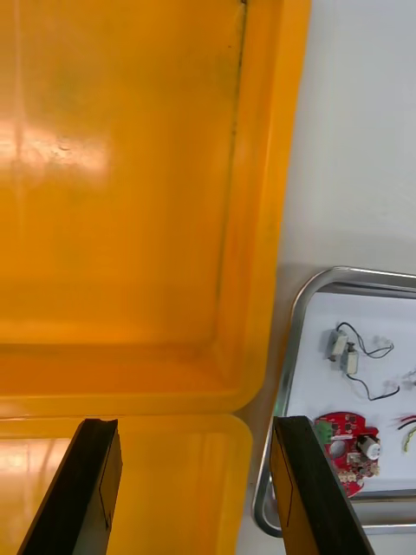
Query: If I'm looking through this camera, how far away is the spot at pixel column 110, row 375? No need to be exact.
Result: The depth is 9 inches.
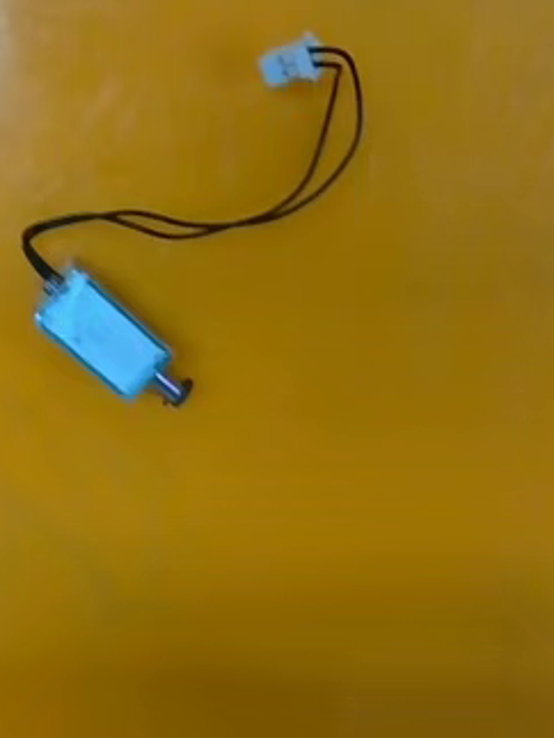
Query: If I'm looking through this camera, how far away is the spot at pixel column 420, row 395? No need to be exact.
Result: The depth is 7 inches.
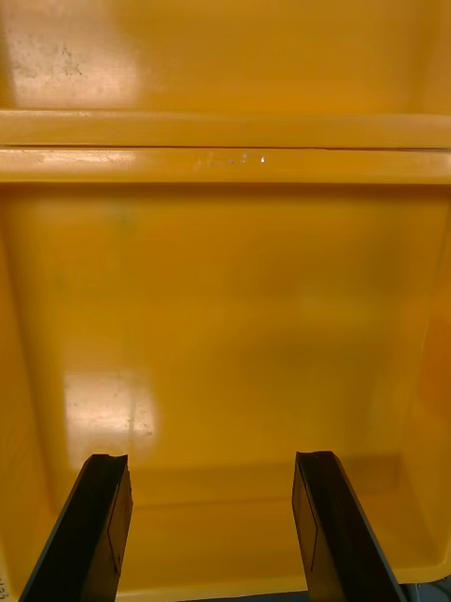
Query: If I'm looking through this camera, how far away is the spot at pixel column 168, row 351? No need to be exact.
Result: The depth is 11 inches.
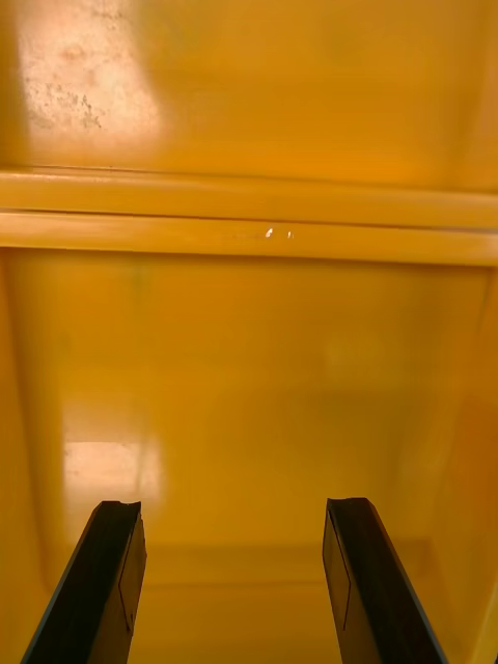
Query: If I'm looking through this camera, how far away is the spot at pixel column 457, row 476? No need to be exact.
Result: The depth is 11 inches.
